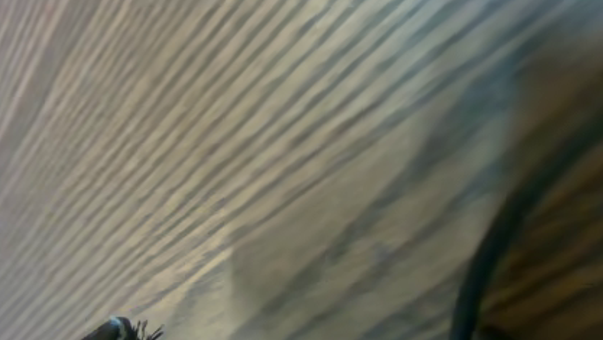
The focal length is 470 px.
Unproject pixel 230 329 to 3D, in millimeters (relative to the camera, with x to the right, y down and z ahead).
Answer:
(-21, 47, 139)

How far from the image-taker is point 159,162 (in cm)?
14.0

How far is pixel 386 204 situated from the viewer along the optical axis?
10.3 cm

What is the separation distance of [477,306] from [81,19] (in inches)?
5.43

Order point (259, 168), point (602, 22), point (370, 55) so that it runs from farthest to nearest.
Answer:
1. point (259, 168)
2. point (370, 55)
3. point (602, 22)

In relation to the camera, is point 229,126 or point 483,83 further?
point 229,126

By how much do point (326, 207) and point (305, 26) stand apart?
0.04 meters

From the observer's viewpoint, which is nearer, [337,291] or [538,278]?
[538,278]

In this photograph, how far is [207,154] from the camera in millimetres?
129

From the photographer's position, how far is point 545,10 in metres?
0.08

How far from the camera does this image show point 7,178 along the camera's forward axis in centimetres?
19.1

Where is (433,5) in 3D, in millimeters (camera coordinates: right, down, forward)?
(25, -32, 89)

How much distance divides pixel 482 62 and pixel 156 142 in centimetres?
9.3

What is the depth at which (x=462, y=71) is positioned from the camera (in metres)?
0.09

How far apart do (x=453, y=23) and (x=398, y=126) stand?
23 millimetres

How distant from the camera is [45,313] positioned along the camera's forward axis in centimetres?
19.9

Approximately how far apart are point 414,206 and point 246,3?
0.202ft

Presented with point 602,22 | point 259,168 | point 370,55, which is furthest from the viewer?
point 259,168

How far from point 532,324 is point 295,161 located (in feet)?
0.20

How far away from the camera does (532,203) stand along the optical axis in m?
0.09

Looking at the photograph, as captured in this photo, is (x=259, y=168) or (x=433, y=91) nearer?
(x=433, y=91)

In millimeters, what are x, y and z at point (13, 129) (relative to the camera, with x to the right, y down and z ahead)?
(-110, -16, 181)

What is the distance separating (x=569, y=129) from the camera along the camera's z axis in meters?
0.08
